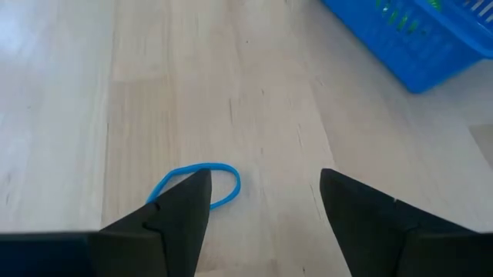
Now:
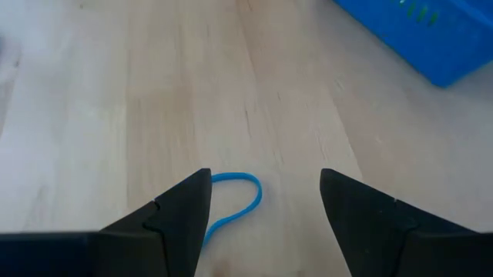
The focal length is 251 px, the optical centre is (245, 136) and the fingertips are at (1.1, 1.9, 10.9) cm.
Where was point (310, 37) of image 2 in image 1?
[296, 37]
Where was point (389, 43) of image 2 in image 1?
[370, 48]
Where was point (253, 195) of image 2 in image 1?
[231, 186]
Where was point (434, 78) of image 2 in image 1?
[410, 85]
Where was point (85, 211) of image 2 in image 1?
[55, 196]
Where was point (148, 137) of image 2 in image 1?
[128, 125]
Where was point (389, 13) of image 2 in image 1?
[372, 20]
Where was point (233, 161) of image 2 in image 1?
[214, 153]
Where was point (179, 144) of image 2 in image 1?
[160, 133]
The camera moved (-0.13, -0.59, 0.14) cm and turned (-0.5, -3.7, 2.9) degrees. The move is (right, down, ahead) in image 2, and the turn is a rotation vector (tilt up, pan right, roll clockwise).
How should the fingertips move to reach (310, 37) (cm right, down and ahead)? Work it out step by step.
In image 1: (296, 37)
Lens distortion: small
Without the rotation = (296, 37) rotated by (0.5, 3.7, -2.9) degrees = (308, 30)
Disparity in y = 30 - 37 = -7 px, too small to triangulate
Depth by eye ~ 19.0 cm
Right of the camera = (x - centre x) * depth / focal length = (310 - 245) * 19.0 / 251 = 4.9 cm
Down from the camera = (y - centre y) * depth / focal length = (37 - 136) * 19.0 / 251 = -7.5 cm
From the fingertips = (right, down, depth) - fingertips = (4.9, -7.5, 19.0) - (1.1, 1.9, 10.9) = (3.8, -9.4, 8.1) cm
Between the fingers? no
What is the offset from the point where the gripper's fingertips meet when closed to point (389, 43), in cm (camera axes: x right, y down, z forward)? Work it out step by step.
In image 1: (370, 48)
Lens distortion: small
Without the rotation = (370, 48) rotated by (0.5, 3.7, -2.9) degrees = (386, 36)
Disparity in y = 36 - 43 = -7 px, too small to triangulate
Depth by eye ~ 17.4 cm
Right of the camera = (x - centre x) * depth / focal length = (389 - 245) * 17.4 / 251 = 10.0 cm
Down from the camera = (y - centre y) * depth / focal length = (43 - 136) * 17.4 / 251 = -6.4 cm
From the fingertips = (right, down, depth) - fingertips = (10.0, -6.4, 17.4) - (1.1, 1.9, 10.9) = (8.9, -8.3, 6.5) cm
Between the fingers? no
